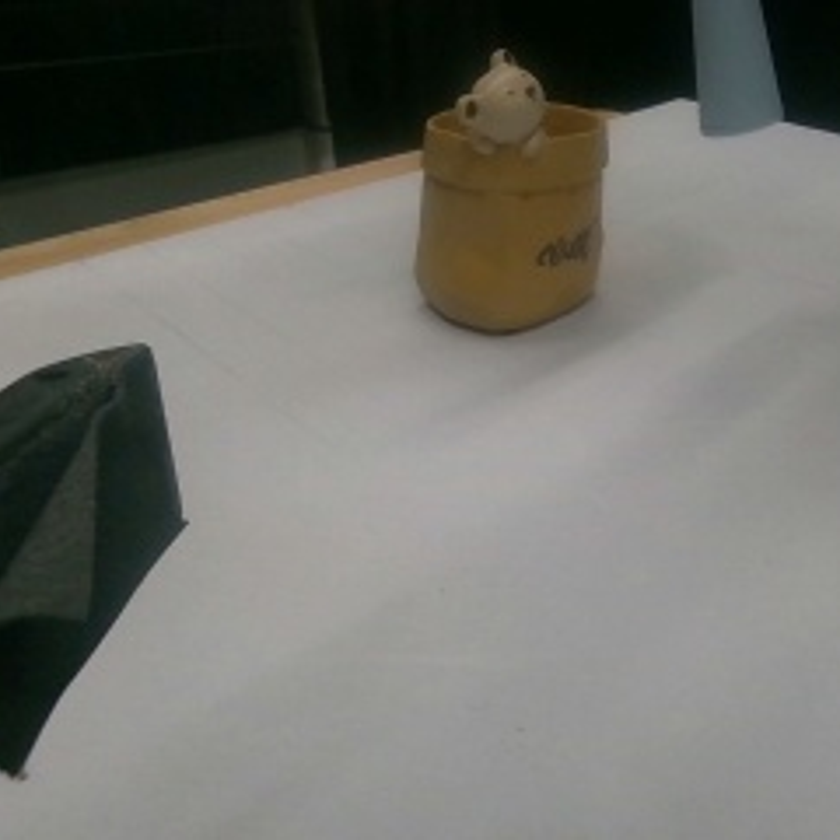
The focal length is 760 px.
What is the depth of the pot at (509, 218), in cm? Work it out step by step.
Actual size ≈ 10.7 cm
Edge pixels: (420, 189), (601, 196)
Apparent size = √((601 − 420)² + (196 − 189)²) = 181 px
Distance from the camera = focal length × actual size ÷ apparent size = 760 × 10.7 ÷ 181 = 44.9 cm
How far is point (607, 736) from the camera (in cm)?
23.0
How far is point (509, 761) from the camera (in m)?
0.224
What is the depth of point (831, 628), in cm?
26.3
